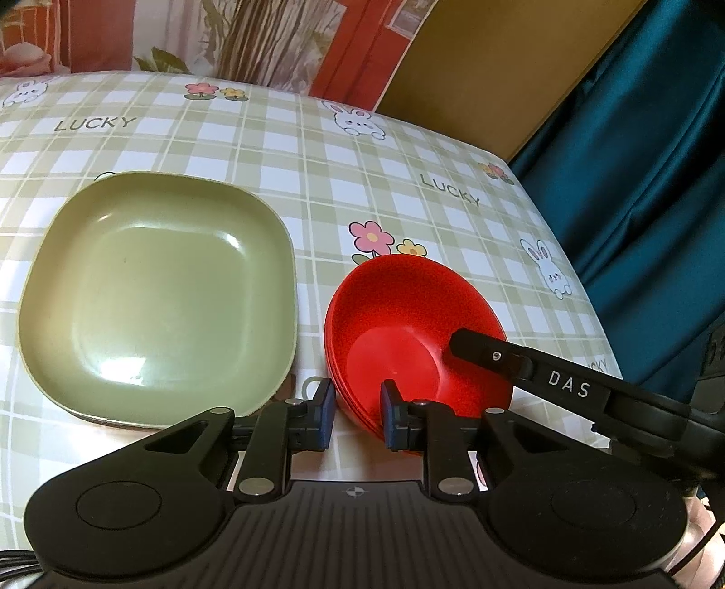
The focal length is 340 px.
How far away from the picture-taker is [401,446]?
3.81 inches

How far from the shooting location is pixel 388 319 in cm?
21.4

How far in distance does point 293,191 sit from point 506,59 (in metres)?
0.458

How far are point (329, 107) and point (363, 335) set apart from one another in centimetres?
34.8

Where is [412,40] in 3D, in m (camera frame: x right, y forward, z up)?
(0.078, 0.380, 0.382)

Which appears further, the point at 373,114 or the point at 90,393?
the point at 373,114

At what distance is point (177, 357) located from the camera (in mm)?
159

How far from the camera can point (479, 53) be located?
0.413 meters

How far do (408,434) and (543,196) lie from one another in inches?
25.26

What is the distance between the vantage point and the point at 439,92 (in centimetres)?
47.7

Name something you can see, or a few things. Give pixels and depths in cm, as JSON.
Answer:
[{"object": "teal curtain", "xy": [635, 181], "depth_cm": 41.7}, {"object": "tablecloth", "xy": [363, 158], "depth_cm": 35.0}]

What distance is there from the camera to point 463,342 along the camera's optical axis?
19.7cm

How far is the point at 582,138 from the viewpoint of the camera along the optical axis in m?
0.472

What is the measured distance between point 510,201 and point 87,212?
506mm

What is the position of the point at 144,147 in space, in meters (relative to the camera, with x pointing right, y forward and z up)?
(-0.188, 0.232, 0.137)

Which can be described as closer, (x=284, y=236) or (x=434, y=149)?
(x=284, y=236)

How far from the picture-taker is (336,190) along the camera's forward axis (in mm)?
300

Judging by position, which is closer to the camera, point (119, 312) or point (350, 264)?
point (119, 312)
